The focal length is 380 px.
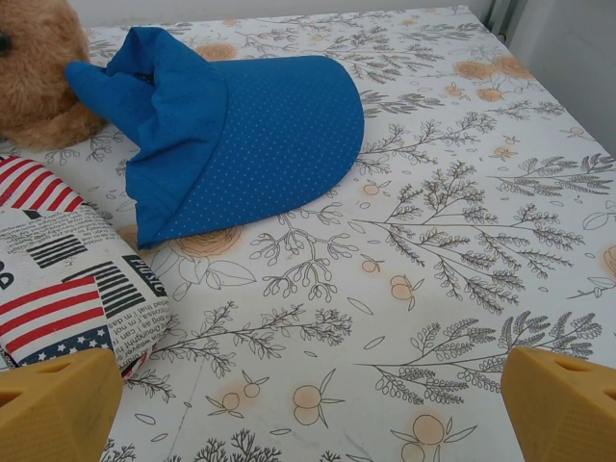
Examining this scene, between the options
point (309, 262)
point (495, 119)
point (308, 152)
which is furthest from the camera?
point (495, 119)

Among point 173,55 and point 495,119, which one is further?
point 495,119

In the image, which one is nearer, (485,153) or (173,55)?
(173,55)

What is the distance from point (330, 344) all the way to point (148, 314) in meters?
0.077

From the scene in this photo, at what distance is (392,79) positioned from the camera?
0.304 meters

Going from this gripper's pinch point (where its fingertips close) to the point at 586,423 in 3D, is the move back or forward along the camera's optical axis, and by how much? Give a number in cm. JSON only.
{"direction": "back", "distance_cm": 2.6}

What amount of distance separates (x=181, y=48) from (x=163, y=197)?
0.306ft

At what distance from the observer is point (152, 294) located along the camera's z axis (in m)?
0.159

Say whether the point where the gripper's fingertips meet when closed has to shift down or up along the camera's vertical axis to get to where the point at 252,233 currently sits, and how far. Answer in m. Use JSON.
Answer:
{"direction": "up", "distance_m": 0.032}

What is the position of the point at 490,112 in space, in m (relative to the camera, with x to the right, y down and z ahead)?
(0.133, -0.086, 0.276)

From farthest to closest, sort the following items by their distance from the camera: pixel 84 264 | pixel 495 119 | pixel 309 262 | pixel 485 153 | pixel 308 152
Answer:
pixel 495 119 → pixel 485 153 → pixel 308 152 → pixel 309 262 → pixel 84 264

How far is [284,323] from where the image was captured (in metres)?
0.171

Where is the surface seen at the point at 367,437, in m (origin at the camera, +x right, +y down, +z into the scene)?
(0.022, 0.078, 0.142)

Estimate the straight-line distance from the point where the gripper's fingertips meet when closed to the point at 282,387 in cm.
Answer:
6.8

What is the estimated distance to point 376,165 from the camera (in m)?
0.239

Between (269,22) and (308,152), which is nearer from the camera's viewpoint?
(308,152)

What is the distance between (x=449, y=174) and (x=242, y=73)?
14.0cm

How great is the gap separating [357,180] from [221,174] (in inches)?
3.20

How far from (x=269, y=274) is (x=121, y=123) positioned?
0.126 metres

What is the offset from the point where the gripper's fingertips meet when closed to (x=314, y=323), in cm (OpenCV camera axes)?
(0.2, 0.8, 7.8)

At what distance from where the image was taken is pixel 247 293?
18.2 cm

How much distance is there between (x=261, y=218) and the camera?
8.17 inches

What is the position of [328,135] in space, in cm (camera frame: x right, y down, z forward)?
(1.2, -5.6, 22.4)

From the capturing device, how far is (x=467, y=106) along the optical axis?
0.920 feet

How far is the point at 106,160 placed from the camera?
0.242 metres

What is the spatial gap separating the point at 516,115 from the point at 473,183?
8.7 centimetres

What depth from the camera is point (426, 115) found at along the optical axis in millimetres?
273
